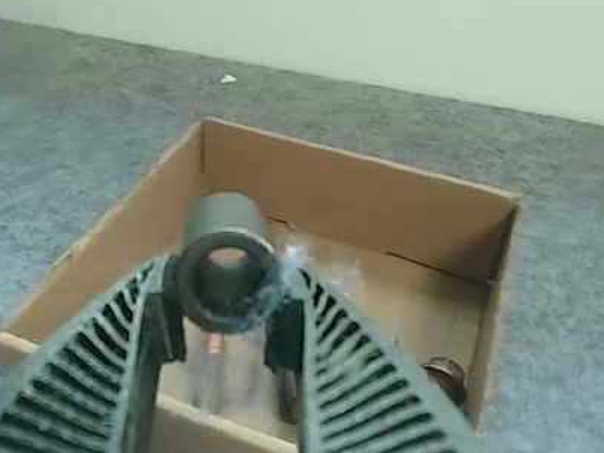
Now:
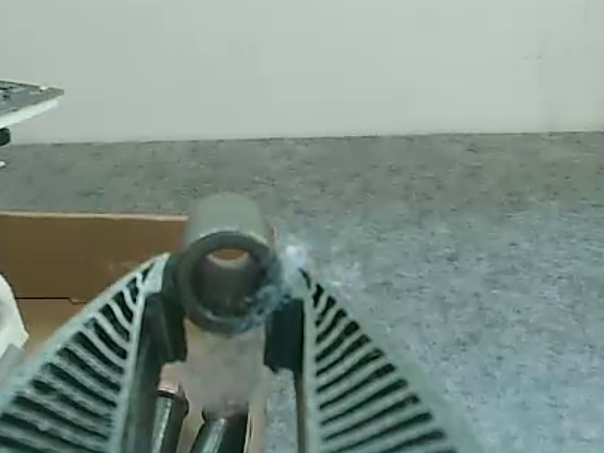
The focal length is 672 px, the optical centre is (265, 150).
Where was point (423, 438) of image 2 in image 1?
on the gripper
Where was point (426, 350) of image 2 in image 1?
out of view
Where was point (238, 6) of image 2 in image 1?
out of view
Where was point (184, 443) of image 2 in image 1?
hidden
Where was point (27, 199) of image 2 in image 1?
[252, 118]
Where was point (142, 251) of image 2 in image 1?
[372, 196]
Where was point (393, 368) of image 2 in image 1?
on the gripper
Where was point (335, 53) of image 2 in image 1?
out of view
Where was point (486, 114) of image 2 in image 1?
out of view
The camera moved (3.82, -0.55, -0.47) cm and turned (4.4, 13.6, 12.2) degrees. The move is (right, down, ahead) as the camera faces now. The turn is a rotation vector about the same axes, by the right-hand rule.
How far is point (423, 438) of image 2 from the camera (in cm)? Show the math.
Same point in image 1: it moves with the camera, so can't triangulate
Depth ≈ 8.3 cm
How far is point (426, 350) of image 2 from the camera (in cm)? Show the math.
Same point in image 1: out of view, so can't triangulate
Depth ≈ 29.8 cm
